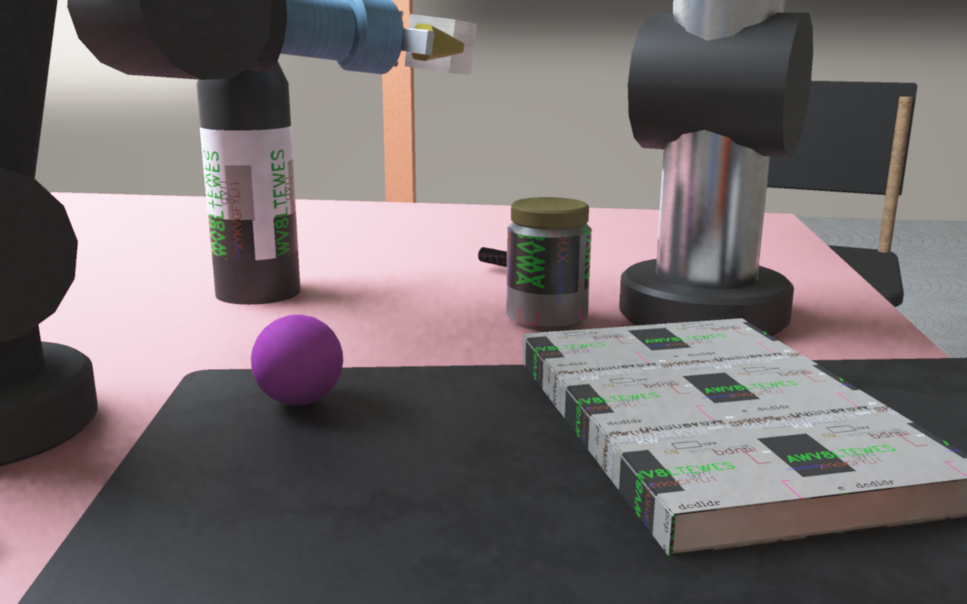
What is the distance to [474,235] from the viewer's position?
1.028 m

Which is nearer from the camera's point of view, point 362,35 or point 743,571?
point 743,571

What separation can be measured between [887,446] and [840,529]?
64 millimetres

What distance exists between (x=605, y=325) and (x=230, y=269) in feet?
1.064

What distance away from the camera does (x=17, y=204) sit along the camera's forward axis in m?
0.458

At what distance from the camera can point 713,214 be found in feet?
2.201

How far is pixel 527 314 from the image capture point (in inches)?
27.18

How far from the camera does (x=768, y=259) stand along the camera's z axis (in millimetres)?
926

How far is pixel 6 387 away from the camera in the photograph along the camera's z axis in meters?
0.488

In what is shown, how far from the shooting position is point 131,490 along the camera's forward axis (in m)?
0.445

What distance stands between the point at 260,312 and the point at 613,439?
0.389m

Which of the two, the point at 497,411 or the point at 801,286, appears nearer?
the point at 497,411

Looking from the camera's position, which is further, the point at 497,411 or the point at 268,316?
the point at 268,316

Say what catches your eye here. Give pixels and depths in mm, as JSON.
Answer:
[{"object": "book", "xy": [740, 436], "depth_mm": 460}, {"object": "ball", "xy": [297, 359], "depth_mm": 518}]

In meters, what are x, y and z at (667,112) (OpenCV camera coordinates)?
(0.139, -0.143, 0.658)

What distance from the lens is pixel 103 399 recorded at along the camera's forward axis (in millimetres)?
561

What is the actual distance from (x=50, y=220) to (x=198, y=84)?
285 millimetres

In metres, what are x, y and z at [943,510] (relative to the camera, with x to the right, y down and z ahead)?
(0.223, 0.101, 0.422)
